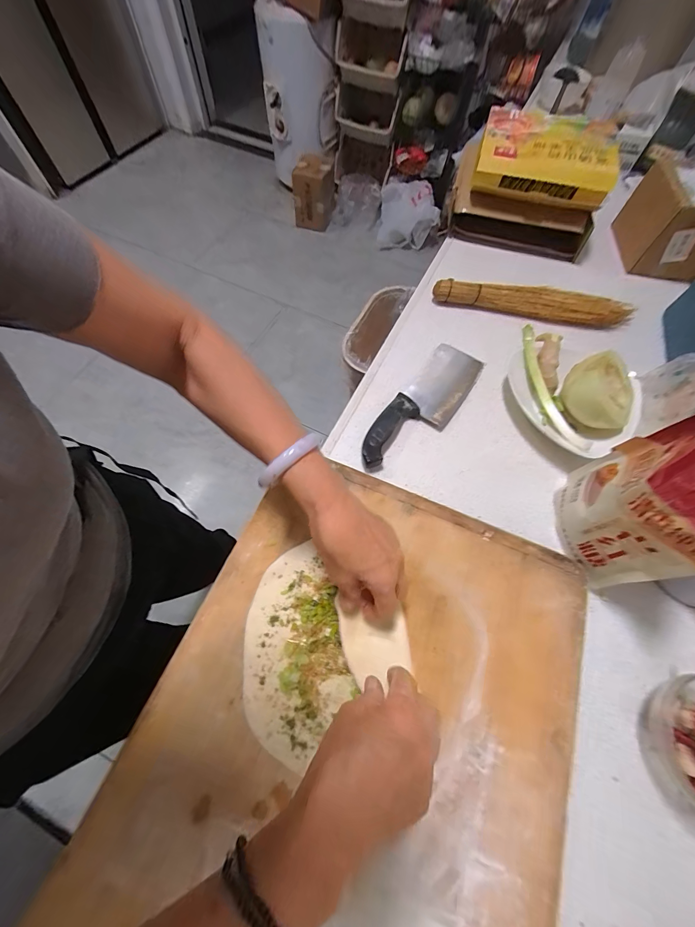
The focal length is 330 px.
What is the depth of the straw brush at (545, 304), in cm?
59.0
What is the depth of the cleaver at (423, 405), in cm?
49.6
